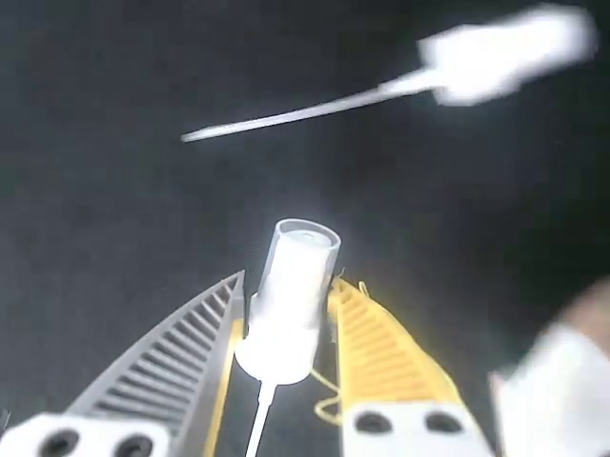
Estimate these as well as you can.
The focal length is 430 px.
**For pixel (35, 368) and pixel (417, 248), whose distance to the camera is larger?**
pixel (35, 368)

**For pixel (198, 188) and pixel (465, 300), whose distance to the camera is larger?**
pixel (198, 188)

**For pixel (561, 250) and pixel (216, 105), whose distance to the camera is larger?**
pixel (216, 105)

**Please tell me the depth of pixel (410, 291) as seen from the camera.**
19 cm

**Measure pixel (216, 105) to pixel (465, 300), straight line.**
14 cm

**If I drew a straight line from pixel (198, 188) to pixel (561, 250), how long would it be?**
16 cm

